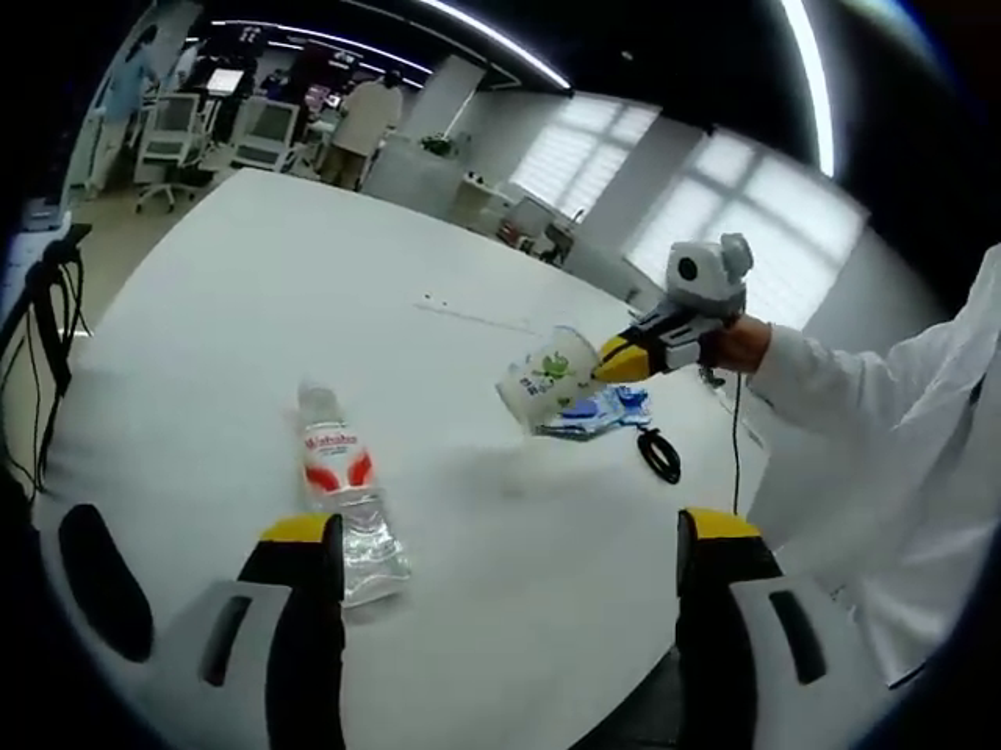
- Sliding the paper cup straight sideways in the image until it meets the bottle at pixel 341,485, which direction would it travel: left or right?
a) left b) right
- a)
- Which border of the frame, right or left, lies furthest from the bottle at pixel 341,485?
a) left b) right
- b)
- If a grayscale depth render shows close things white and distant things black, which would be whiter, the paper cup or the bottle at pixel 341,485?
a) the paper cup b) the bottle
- b)
